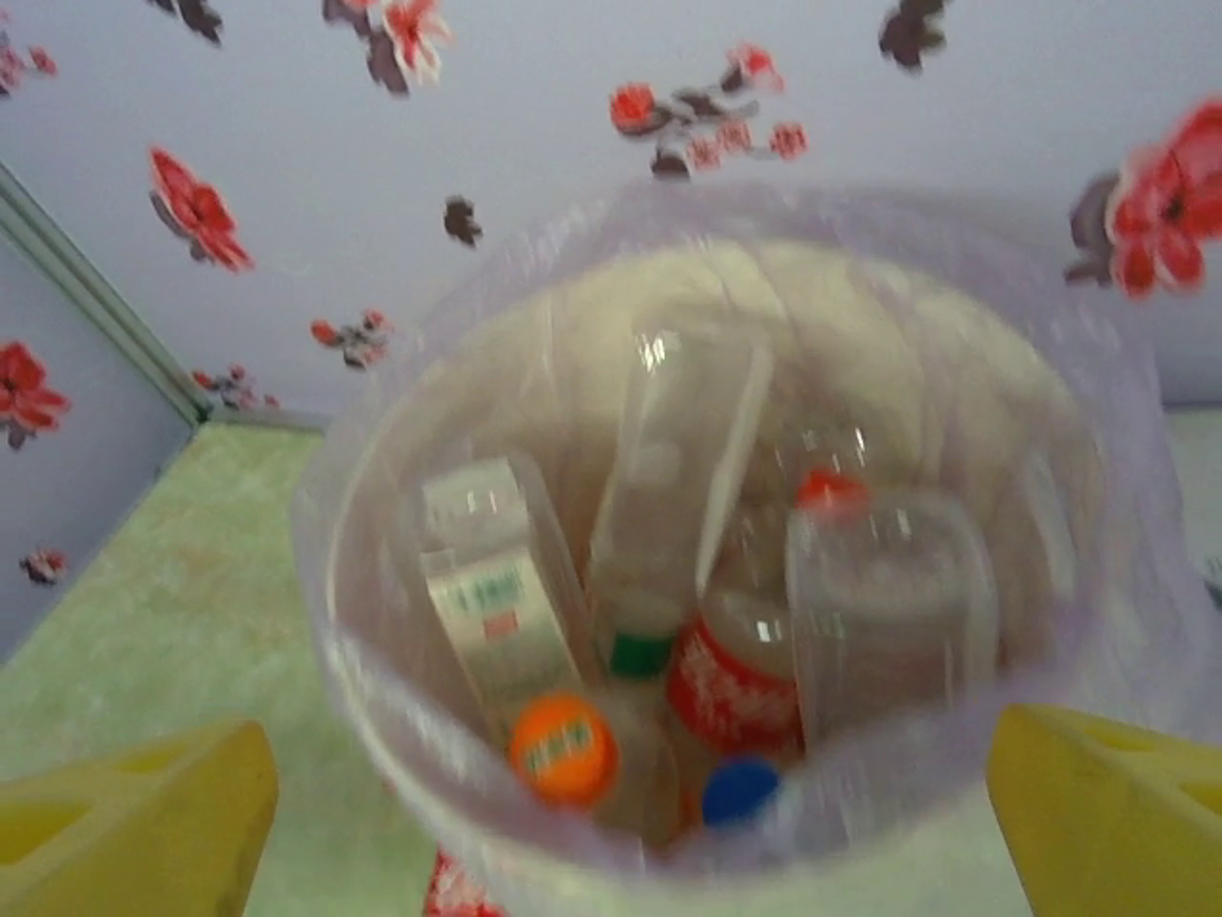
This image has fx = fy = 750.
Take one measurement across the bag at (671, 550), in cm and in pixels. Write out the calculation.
Real span ≈ 26.8 cm
Opposite edges: (297, 553), (1183, 546)
Span in pixels = √((1183 − 297)² + (553 − 546)²) = 886 px
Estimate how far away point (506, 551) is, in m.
0.269
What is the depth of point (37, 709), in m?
0.630
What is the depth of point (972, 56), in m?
0.380
